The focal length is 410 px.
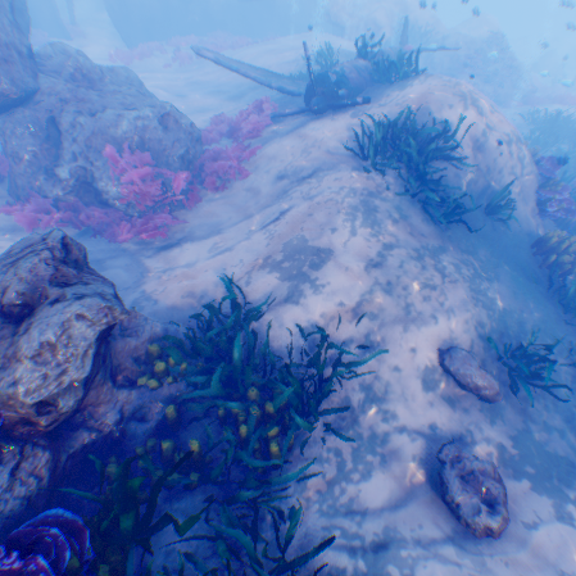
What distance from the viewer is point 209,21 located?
27777 mm

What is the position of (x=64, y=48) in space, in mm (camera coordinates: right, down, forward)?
(-7655, -8366, 14698)

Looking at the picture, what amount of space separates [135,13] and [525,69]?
24931 millimetres

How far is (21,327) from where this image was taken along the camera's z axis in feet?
16.3

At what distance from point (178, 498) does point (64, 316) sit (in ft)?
9.06

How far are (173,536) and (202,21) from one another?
102 ft

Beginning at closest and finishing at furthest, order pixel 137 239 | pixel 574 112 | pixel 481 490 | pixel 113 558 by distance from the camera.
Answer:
pixel 113 558 → pixel 481 490 → pixel 137 239 → pixel 574 112

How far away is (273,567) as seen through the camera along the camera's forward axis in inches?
192

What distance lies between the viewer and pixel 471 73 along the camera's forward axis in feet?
75.1

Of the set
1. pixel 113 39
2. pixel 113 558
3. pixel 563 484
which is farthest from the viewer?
pixel 113 39

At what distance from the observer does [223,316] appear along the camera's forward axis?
24.8 feet

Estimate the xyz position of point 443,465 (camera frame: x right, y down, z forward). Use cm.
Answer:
(233, 261, 601)

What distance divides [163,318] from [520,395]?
699cm

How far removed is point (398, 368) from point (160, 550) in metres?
4.25

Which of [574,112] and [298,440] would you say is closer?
[298,440]

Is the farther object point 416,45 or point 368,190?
point 416,45

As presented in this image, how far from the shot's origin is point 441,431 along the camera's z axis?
22.1ft

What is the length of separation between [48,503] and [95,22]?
3325 cm

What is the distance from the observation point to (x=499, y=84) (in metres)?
23.9

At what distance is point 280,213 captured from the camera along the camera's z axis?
9.25 meters

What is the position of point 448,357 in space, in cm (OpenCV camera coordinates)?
(287, 122, 710)

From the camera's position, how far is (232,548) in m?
5.06

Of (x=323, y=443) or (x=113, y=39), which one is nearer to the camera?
(x=323, y=443)
